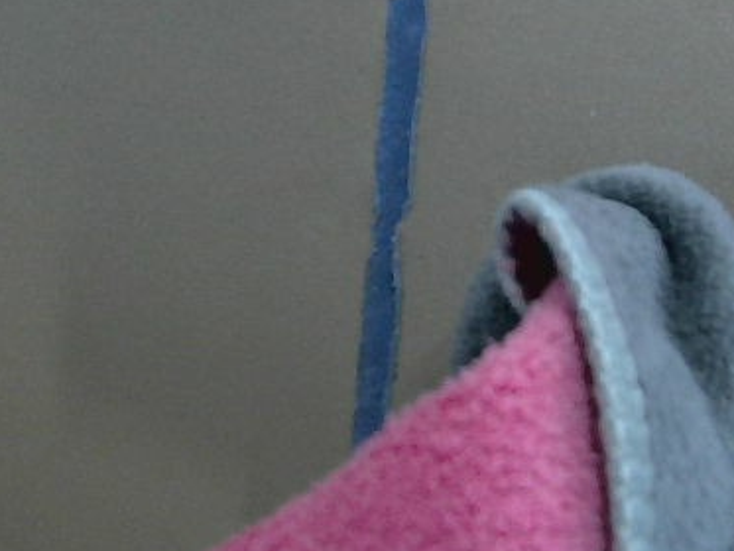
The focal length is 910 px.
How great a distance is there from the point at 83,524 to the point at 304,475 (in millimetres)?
56

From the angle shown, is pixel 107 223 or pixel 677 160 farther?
pixel 107 223

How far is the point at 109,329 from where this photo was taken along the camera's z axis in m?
0.230

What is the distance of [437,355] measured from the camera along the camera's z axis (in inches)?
8.38

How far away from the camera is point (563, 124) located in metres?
0.208

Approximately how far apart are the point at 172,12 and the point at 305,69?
0.038m

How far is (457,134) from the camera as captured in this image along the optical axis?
0.700ft

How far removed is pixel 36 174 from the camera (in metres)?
0.235

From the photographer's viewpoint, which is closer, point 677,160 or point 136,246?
point 677,160

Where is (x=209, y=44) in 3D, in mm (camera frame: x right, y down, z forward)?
(-39, -58, 226)

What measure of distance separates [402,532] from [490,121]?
0.119 m

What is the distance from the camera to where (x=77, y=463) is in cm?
23.1

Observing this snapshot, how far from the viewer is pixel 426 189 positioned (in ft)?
0.704

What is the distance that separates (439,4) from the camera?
0.215 m

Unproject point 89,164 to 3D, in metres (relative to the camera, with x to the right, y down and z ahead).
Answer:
(-0.069, -0.028, 0.232)

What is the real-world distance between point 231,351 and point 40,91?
0.273 ft

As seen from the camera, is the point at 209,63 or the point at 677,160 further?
the point at 209,63

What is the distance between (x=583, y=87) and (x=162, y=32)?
4.16 inches

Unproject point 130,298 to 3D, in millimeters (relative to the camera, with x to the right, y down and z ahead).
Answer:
(-58, 5, 229)

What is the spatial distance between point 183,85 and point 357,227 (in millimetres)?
57

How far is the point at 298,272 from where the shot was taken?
220 millimetres
